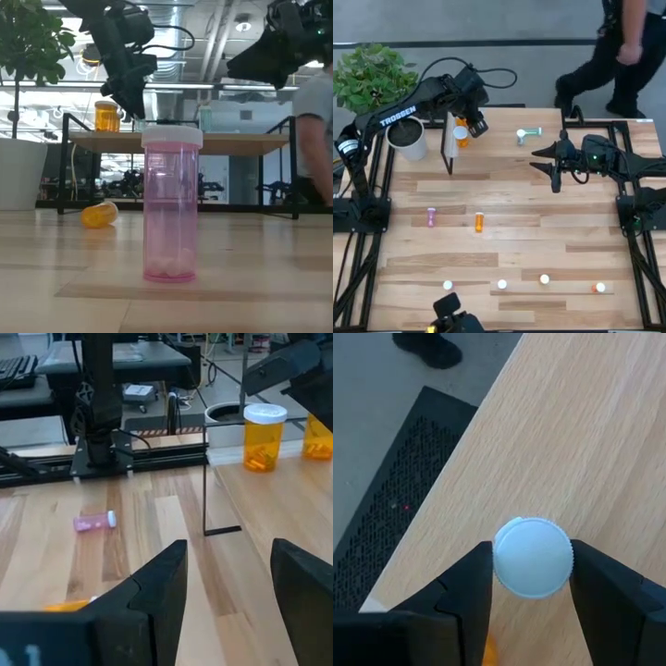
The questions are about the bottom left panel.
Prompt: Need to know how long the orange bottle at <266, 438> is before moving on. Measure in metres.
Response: 0.07 m.

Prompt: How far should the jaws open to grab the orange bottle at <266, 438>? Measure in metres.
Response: 0.04 m.

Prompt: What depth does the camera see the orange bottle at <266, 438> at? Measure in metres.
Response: 0.32 m.

